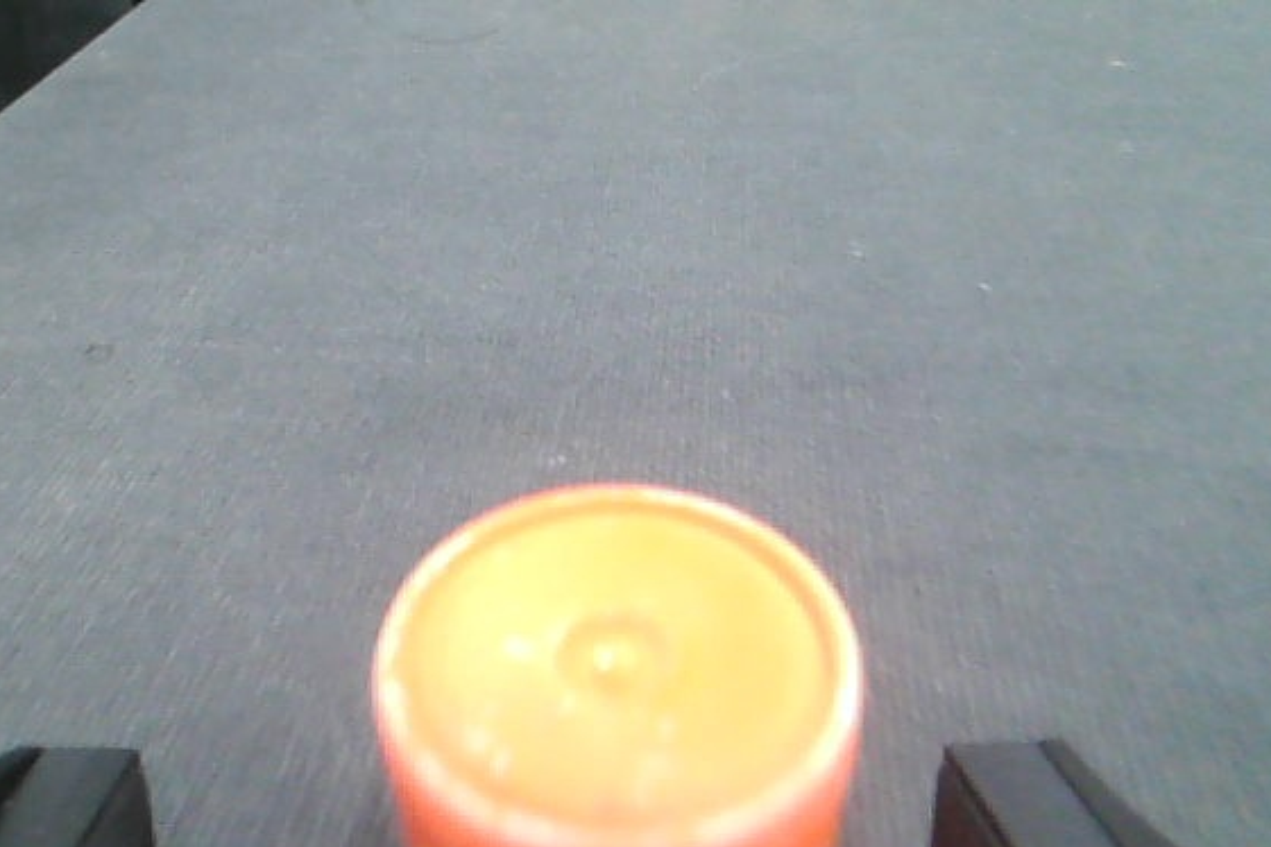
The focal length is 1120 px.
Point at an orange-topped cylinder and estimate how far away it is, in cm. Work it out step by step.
Location: (615, 685)
Edges: (395, 785), (846, 785)
Apparent size = 846 - 395 = 451 px
Real size ≈ 3.7 cm
Distance from the camera = focal length · real size / apparent size = 1120 · 3.7 / 451 = 9.2 cm
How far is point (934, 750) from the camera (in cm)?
18.7
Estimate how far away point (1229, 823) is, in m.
0.178
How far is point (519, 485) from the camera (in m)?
0.235
